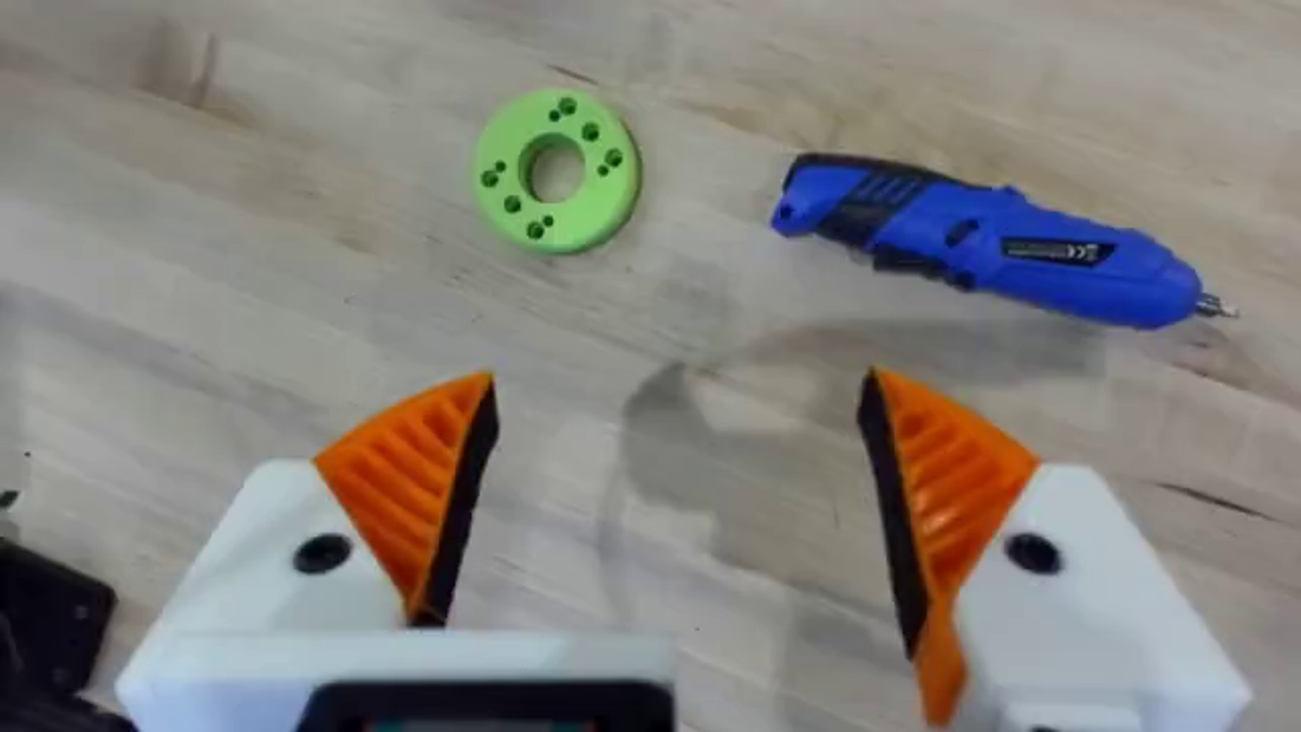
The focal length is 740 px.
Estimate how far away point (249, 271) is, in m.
0.440
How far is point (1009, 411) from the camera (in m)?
0.392
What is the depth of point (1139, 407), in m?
0.385
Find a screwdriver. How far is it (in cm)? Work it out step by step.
Location: (984, 240)
Edge pixels: (784, 190), (1203, 290)
Span in the image = √((1203 - 784)² + (290 - 190)²) = 431 px
Actual span ≈ 19.1 cm
Depth = focal length · actual span / span in the image = 740 · 19.1 / 431 = 32.8 cm
